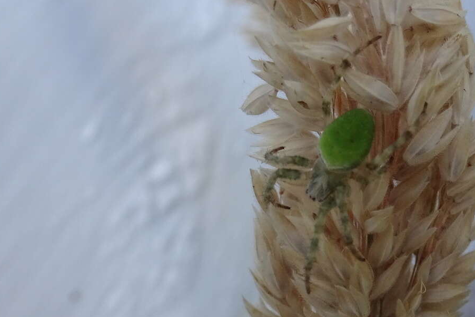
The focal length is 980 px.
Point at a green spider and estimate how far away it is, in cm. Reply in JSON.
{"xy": [334, 173], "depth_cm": 6.4}
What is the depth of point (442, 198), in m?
0.064
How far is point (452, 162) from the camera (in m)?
0.062
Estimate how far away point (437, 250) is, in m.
0.064
